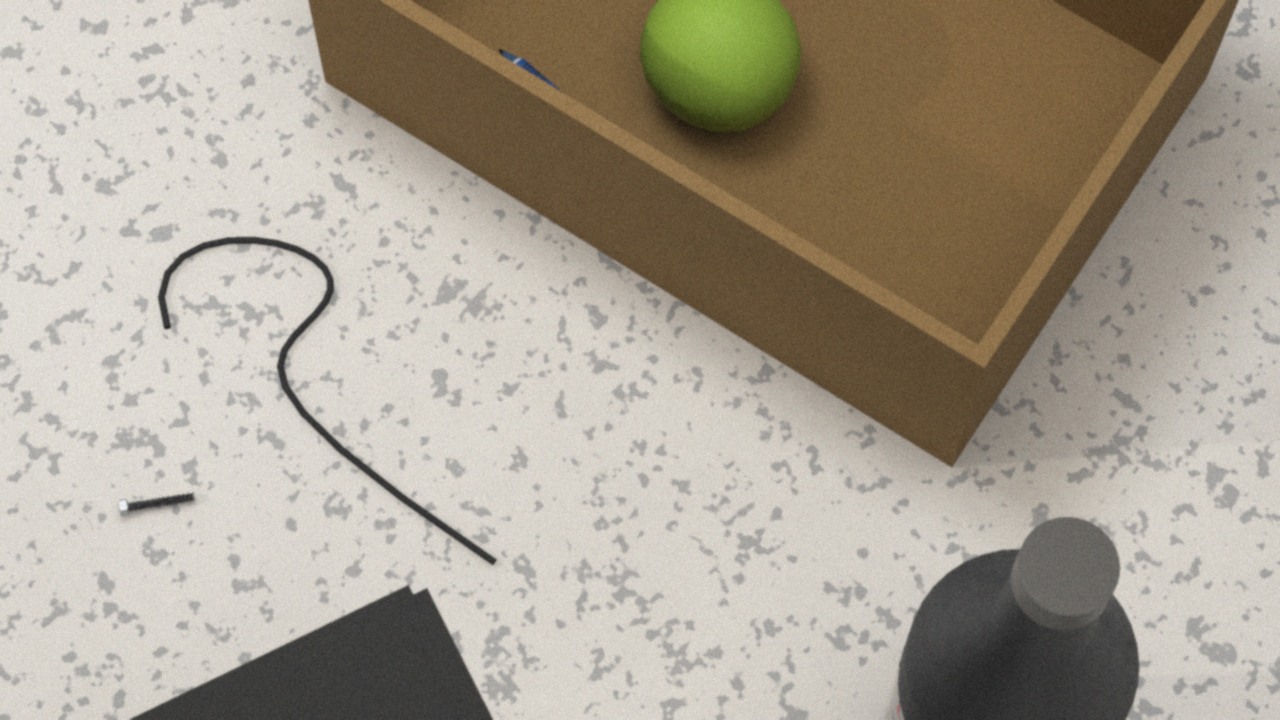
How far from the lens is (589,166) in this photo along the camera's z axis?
123.0cm

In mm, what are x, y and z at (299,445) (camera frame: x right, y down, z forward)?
(-134, 34, 1280)

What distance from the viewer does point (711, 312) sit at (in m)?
1.29

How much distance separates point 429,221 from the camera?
4.302 ft

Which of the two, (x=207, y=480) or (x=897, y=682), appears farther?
(x=207, y=480)

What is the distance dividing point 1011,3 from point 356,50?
0.896 feet

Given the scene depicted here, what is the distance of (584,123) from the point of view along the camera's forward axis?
119.5cm

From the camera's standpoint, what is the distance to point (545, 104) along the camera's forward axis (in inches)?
47.30

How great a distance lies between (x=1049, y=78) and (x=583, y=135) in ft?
0.75

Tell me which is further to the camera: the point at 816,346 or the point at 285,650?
the point at 816,346

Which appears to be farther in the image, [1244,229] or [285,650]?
[1244,229]

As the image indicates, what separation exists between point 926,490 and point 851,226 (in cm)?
11.3

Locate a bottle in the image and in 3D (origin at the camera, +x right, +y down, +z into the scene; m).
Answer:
(1023, 635), at (0.116, 0.083, 0.985)

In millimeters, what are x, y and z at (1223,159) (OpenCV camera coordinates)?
(237, -81, 1322)

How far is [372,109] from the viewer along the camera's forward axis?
132.5 cm

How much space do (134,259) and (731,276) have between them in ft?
0.81

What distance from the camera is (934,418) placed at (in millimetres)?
1242

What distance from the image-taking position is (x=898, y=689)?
1094 millimetres
